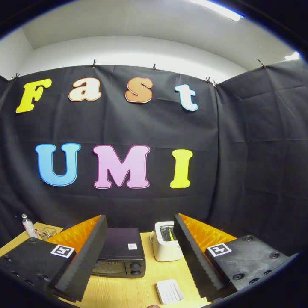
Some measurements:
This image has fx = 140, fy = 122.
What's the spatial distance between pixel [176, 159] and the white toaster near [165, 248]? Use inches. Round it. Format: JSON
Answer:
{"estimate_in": 26}
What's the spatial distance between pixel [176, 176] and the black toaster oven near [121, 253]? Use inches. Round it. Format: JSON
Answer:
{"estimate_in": 27}
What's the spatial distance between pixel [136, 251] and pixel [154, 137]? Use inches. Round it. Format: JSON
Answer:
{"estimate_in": 30}
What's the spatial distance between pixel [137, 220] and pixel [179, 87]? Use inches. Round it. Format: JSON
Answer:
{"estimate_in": 48}
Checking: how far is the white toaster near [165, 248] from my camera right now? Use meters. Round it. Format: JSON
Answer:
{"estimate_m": 0.42}
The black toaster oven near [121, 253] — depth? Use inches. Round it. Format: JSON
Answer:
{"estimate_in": 13}
